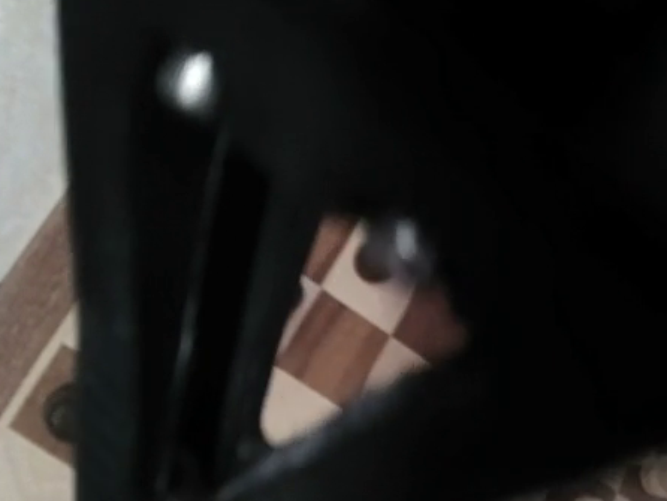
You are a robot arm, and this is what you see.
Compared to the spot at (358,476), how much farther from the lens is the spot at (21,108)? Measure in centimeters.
19.3 cm

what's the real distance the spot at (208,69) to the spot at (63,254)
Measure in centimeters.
18.7 cm

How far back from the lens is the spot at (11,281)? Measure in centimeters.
22.6 cm

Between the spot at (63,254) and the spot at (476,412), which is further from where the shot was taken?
the spot at (63,254)

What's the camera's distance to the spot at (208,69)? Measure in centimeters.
6.1 cm

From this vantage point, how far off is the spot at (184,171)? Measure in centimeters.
7.2 cm

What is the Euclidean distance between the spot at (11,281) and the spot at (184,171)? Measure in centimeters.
17.7 cm

